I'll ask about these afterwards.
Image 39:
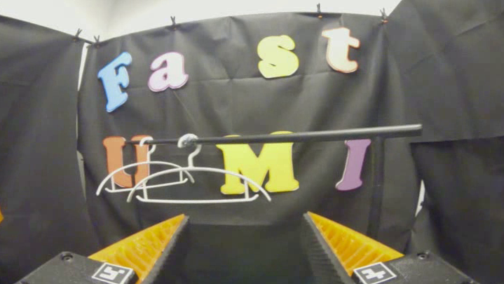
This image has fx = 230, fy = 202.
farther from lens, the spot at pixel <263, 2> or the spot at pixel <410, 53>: spot at pixel <263, 2>
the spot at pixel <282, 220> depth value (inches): 37.3
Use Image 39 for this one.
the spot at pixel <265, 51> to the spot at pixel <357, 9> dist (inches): 28.3
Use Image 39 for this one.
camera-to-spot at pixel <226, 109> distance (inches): 39.8
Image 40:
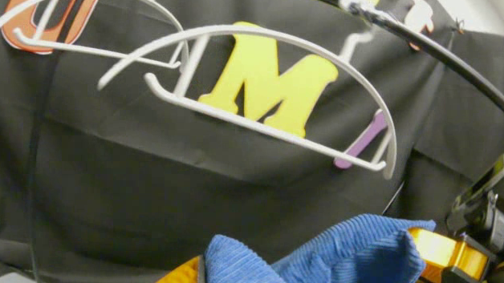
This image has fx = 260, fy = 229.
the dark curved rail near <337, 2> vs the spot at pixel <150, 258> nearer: dark curved rail near <337, 2>
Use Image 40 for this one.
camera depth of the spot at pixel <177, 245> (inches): 29.5
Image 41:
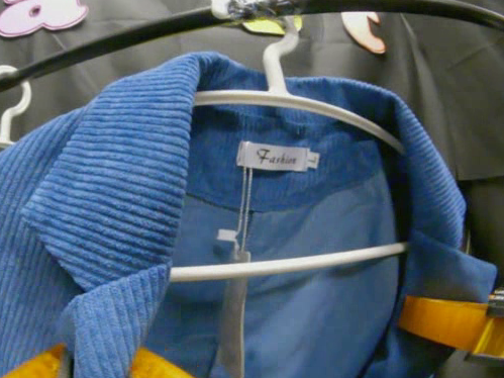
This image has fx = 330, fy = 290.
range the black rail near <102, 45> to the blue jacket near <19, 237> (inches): 6.6
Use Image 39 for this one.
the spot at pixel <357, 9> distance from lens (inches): 41.4
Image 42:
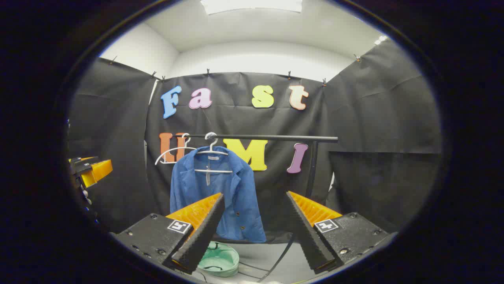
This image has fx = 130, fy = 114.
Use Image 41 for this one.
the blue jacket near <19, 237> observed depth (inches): 4.0
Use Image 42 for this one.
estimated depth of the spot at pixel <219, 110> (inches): 40.0
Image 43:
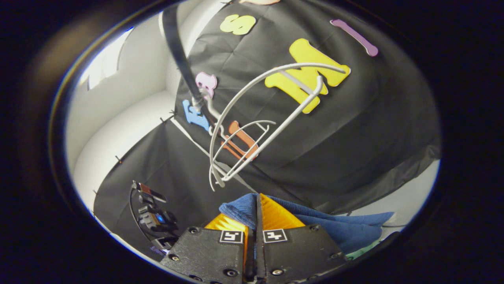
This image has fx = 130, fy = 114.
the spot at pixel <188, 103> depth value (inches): 34.0
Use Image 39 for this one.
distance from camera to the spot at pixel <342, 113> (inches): 38.3
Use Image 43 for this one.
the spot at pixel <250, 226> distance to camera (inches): 3.1
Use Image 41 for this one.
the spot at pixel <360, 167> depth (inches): 7.9
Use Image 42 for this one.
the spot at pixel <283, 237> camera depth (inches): 41.3
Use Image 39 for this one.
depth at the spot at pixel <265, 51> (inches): 40.4
